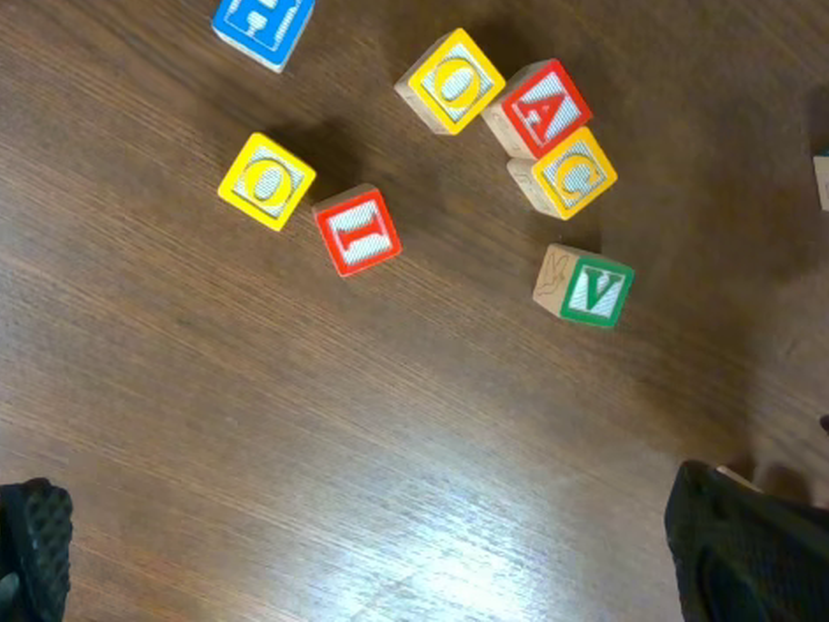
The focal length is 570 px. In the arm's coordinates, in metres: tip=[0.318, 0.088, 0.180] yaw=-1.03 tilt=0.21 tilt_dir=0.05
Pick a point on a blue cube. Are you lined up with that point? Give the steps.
Blue cube: pixel (263, 16)
Where the gripper would land: (310, 270)
Offset right in the image ≈ -0.018 m
Offset up in the image ≈ 0.105 m
Image right, in the arm's axes = (cos(yaw), sin(yaw)) = (cos(-1.03), sin(-1.03)) = (0.515, -0.857)
Image up, in the arm's axes = (-sin(yaw), cos(yaw)) = (0.857, 0.515)
Move = offset right × image right + offset up × image up = -0.018 × (0.515, -0.857) + 0.105 × (0.857, 0.515) = (0.081, 0.070) m
New position = tip + move = (0.318, 0.088) + (0.081, 0.070) = (0.399, 0.158) m
Length of the move = √(0.081² + 0.070²) = 0.107 m
Lined up (within 0.02 m)? 0.107 ≥ 0.02, so no
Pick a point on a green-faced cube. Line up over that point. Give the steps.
Green-faced cube: pixel (583, 286)
Where the gripper would land: (310, 270)
Offset right in the image ≈ 0.125 m
Offset up in the image ≈ -0.004 m
Image right, in the arm's axes = (cos(yaw), sin(yaw)) = (cos(-1.03), sin(-1.03)) = (0.515, -0.857)
Image up, in the arm's axes = (-sin(yaw), cos(yaw)) = (0.857, 0.515)
Move = offset right × image right + offset up × image up = 0.125 × (0.515, -0.857) + (-0.004) × (0.857, 0.515) = (0.061, -0.109) m
New position = tip + move = (0.318, 0.088) + (0.061, -0.109) = (0.379, -0.021) m
Length of the move = √(0.061² + (-0.109)²) = 0.125 m
Lined up before the move (within 0.02 m)? 0.125 ≥ 0.02, so no
